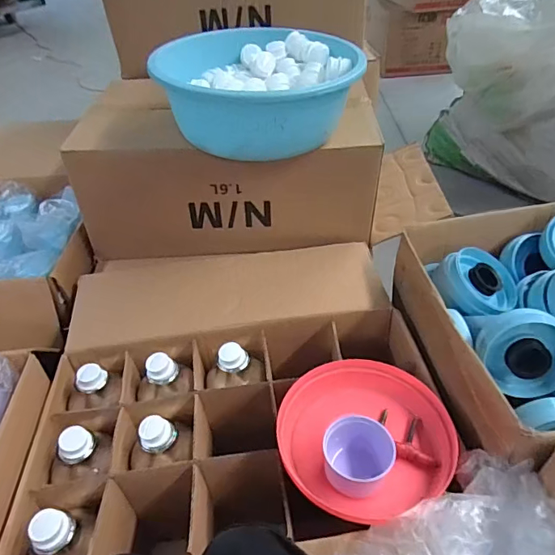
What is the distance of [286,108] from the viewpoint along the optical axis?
0.69m

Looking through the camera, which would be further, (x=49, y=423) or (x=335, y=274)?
(x=335, y=274)

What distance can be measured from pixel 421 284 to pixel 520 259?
9.73 inches

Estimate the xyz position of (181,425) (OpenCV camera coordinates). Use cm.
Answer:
(-15.2, 23.3, 73.6)

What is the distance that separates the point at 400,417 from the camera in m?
0.67

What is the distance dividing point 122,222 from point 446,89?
1.85 meters

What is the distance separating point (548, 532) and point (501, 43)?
47.13 inches

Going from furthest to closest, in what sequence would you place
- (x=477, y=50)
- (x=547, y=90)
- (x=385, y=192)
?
(x=477, y=50) → (x=547, y=90) → (x=385, y=192)

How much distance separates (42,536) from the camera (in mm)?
561

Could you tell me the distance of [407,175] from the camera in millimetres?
1088

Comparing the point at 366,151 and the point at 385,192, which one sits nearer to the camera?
the point at 366,151

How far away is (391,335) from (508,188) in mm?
919

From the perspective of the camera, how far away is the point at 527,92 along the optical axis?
1.23 m

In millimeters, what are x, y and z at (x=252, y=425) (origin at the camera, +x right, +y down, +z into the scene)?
(-49, 284, 894)

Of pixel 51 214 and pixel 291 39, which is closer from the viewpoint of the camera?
pixel 291 39

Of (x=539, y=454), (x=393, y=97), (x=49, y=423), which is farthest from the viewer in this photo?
(x=393, y=97)

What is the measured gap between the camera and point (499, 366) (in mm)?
710

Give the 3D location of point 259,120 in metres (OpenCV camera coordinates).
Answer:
(-0.028, -0.240, 0.713)

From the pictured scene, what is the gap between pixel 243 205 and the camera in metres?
0.91

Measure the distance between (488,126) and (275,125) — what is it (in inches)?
37.86

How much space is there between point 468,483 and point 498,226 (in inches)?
20.04

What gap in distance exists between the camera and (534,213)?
0.90 m

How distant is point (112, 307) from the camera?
0.82 metres
